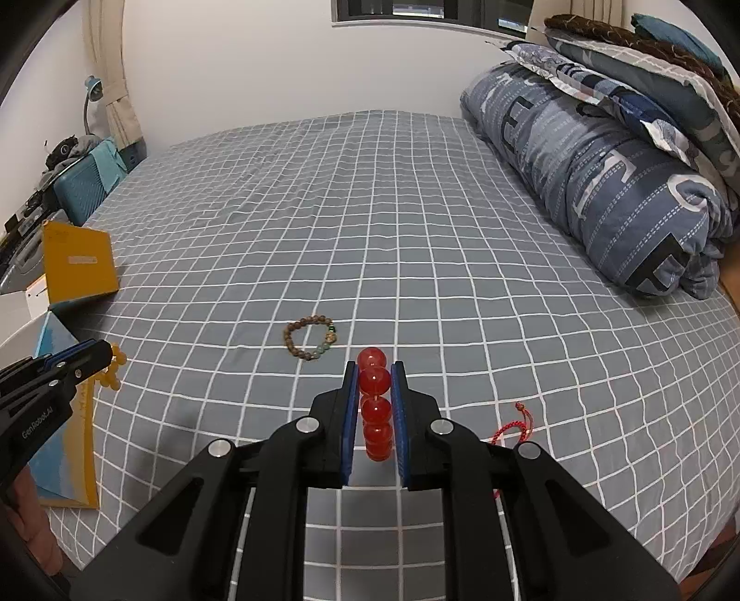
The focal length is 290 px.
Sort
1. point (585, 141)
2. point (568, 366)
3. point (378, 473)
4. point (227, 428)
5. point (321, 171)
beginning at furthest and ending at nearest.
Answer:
point (321, 171), point (585, 141), point (568, 366), point (227, 428), point (378, 473)

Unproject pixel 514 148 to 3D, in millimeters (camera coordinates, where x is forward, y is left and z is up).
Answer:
(557, -328, 365)

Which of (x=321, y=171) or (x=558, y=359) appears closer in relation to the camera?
(x=558, y=359)

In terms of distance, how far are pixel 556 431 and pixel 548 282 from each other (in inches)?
9.06

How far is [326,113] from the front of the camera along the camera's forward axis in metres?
0.877

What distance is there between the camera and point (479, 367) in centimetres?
27.7

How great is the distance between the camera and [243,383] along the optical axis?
0.267 m

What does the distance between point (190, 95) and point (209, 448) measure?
1.326m

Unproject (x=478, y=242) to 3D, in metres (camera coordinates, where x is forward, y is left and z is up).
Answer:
(0.444, -0.166, 0.097)

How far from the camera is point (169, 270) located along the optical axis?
0.410 m

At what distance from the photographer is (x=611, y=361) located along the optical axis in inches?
9.92

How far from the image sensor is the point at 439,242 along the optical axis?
0.443 meters

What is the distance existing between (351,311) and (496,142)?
673 millimetres

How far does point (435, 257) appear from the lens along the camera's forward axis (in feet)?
1.359

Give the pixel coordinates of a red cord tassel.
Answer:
(514, 423)

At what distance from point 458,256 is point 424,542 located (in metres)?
0.371

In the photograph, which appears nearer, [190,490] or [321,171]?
[190,490]

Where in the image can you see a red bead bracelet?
[376, 407]

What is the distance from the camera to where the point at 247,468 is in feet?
0.209
